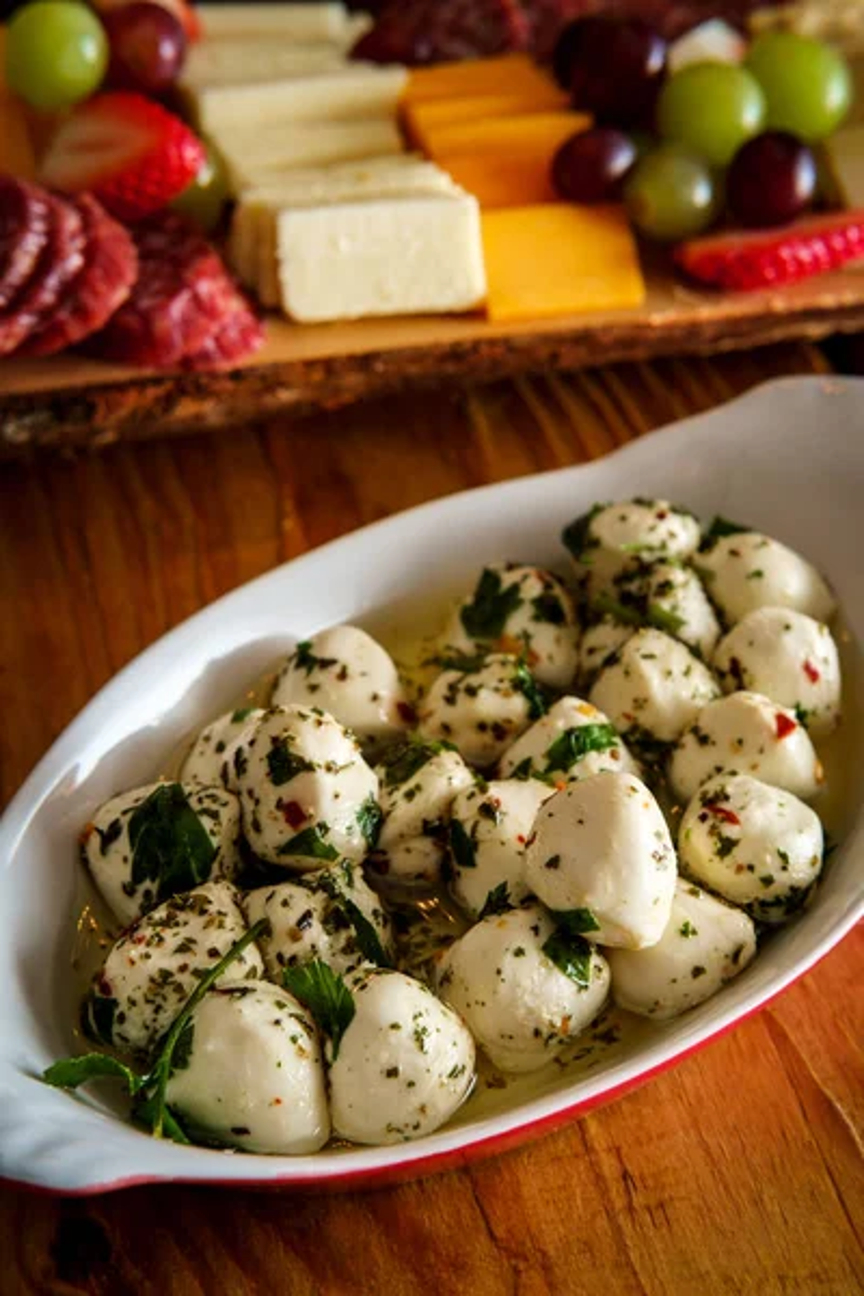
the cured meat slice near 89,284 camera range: 18.7 inches.
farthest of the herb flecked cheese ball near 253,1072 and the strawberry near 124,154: The strawberry.
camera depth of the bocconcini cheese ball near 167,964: 13.8 inches.
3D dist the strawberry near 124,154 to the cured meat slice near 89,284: 1.8 inches.
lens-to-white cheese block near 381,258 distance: 19.4 inches.
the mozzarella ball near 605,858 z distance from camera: 13.7 inches.
